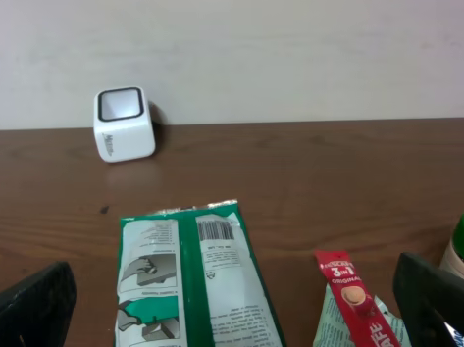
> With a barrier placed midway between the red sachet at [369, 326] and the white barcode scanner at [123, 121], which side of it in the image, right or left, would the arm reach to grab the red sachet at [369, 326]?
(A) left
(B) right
(B)
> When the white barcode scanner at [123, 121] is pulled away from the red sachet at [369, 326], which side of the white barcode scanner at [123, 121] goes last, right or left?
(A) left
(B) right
(B)
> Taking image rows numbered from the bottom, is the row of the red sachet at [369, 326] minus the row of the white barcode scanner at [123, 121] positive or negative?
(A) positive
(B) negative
(B)
